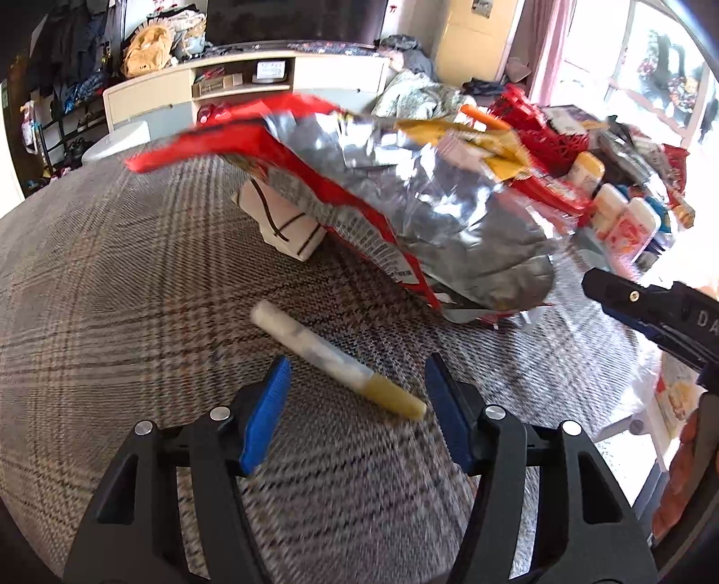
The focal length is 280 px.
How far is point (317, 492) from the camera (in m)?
0.096
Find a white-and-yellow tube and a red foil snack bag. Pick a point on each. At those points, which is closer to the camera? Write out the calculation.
White-and-yellow tube: pixel (337, 362), depth: about 12.6 cm
Red foil snack bag: pixel (405, 198), depth: about 9.2 cm
Comparison: 9.2 < 12.6
Closer to the camera: red foil snack bag
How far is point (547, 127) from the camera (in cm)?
32.6
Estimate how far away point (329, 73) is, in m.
1.046
